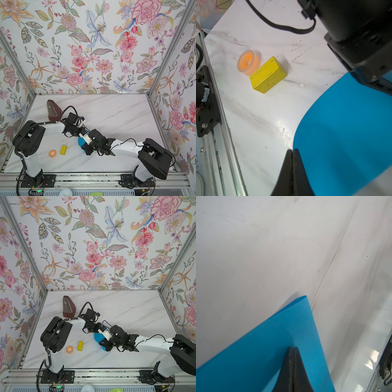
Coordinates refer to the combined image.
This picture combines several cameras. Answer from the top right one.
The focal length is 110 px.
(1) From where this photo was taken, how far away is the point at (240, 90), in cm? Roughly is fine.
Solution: Roughly 25 cm.
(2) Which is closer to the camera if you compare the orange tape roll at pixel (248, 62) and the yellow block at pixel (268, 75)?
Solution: It's the yellow block.
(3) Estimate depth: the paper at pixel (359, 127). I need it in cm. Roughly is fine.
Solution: Its depth is about 14 cm.
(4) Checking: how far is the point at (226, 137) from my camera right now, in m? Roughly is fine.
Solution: About 0.23 m from the camera.
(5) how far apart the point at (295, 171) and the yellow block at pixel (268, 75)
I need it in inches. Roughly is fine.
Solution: Somewhere around 6 in.
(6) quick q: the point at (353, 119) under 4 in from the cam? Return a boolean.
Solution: False
